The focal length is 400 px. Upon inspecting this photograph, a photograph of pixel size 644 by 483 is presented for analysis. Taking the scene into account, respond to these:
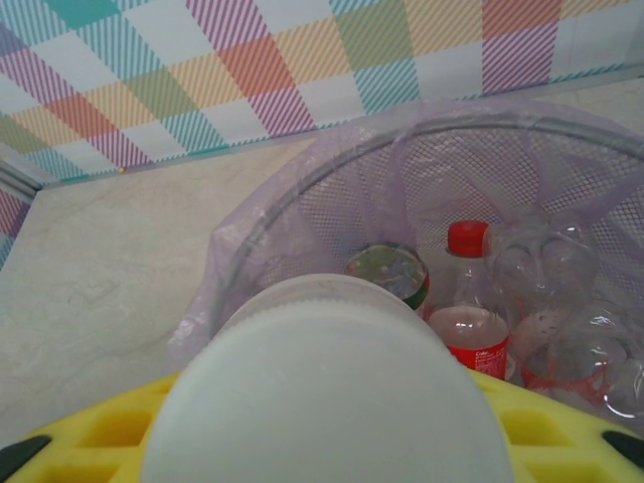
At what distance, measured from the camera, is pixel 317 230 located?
0.244 m

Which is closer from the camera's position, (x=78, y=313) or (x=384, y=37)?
(x=384, y=37)

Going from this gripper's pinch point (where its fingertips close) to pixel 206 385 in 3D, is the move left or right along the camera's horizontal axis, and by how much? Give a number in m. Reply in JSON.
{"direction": "left", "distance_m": 0.018}

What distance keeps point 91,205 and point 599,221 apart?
0.819 m

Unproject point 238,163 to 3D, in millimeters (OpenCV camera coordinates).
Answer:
(-134, -136, 678)

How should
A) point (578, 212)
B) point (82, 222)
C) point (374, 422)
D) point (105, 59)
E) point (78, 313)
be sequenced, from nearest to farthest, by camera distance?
point (374, 422) < point (578, 212) < point (105, 59) < point (78, 313) < point (82, 222)

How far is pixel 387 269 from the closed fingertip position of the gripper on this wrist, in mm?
196

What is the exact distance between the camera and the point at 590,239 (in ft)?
0.732

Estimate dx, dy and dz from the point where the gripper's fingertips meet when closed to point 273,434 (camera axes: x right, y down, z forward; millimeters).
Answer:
(-8, -8, -37)

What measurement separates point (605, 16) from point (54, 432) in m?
0.640

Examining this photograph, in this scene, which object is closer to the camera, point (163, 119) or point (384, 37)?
point (384, 37)

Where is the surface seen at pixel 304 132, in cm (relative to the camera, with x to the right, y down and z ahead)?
(-2.2, -18.7, 66.8)

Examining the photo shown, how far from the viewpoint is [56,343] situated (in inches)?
25.06

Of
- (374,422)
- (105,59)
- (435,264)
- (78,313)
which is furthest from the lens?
(78,313)

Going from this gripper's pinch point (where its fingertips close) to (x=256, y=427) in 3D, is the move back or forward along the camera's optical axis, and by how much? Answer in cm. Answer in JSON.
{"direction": "back", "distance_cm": 3.7}

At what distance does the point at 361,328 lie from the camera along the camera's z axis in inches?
2.32

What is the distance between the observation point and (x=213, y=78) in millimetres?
597

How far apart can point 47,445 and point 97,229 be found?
0.767m

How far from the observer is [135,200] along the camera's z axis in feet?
2.392

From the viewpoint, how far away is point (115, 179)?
78.2 centimetres

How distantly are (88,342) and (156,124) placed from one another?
0.381 meters

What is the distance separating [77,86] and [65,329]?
395mm

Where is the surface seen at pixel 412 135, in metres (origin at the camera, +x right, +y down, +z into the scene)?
(0.052, -0.059, 0.217)

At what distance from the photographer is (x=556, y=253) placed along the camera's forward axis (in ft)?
0.803

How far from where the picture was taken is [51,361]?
2.041ft

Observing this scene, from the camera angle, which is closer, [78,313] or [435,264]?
[435,264]

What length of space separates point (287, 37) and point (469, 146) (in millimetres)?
402
